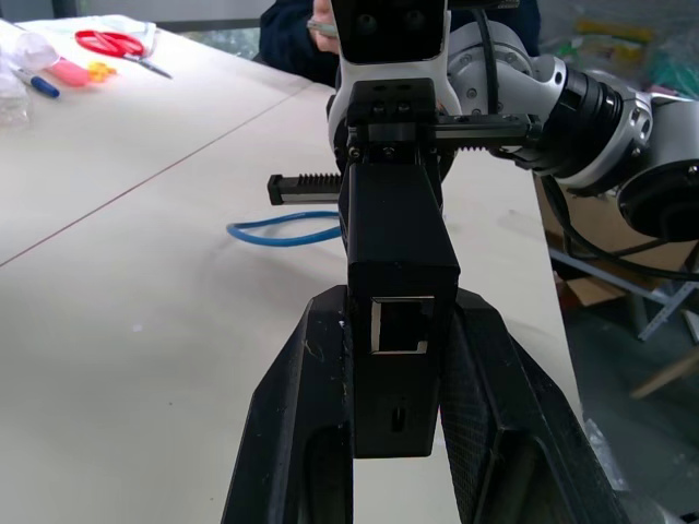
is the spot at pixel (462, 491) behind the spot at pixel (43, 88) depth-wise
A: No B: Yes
A
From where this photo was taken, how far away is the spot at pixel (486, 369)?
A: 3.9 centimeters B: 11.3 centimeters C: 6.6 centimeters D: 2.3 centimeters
C
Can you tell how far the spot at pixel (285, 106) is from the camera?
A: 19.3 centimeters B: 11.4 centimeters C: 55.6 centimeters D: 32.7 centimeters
C
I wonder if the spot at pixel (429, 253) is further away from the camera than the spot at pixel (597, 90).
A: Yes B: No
B
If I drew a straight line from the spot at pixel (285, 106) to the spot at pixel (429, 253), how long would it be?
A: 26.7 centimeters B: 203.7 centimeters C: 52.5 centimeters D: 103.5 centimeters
C
